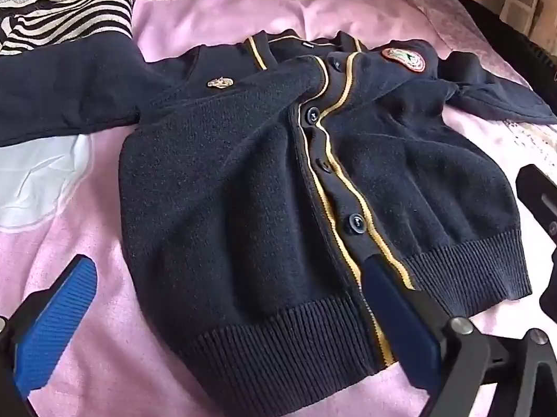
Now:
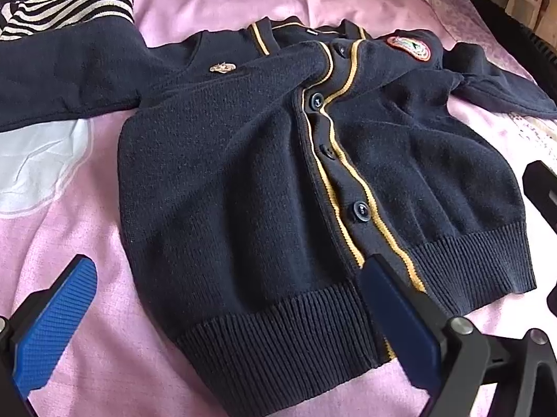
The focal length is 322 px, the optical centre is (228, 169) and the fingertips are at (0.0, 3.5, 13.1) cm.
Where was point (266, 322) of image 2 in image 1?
[265, 333]
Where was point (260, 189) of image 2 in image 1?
[258, 203]
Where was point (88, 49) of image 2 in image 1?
[87, 65]
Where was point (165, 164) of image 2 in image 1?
[165, 180]
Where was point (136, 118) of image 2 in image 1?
[136, 135]
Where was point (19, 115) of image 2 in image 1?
[20, 129]
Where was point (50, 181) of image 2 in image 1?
[53, 197]
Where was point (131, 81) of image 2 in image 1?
[130, 96]
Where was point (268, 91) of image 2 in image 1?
[265, 107]
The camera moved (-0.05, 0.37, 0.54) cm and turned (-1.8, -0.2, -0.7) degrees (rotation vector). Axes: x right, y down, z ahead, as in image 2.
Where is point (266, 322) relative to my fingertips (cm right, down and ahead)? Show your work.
Match in image 1: (265, 333)
Lens distortion: too large to triangulate
Estimated depth ≈ 14.7 cm
Right of the camera ≈ 1.9 cm
Down from the camera ≈ 7.7 cm
From the fingertips = (right, down, depth) − fingertips = (1.9, 7.7, 14.7) − (0.0, 3.5, 13.1) = (1.9, 4.2, 1.6) cm
Between the fingers? no
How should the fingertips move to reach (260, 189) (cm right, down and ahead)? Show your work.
Match in image 1: (258, 203)
Lens distortion: small
Corrected for the turn = (258, 203) rotated by (1.8, 0.2, 0.7) degrees = (259, 193)
Parallax in y = 193 − 189 = 4 px, too small to triangulate
Estimated depth ≈ 20.0 cm
Right of the camera = (x − centre x) × depth ÷ focal length = (260 − 228) × 20.0 ÷ 322 = 2.0 cm
Down from the camera = (y − centre y) × depth ÷ focal length = (189 − 169) × 20.0 ÷ 322 = 1.2 cm
From the fingertips = (right, down, depth) − fingertips = (2.0, 1.2, 20.0) − (0.0, 3.5, 13.1) = (2.0, -2.3, 6.9) cm
Between the fingers? no
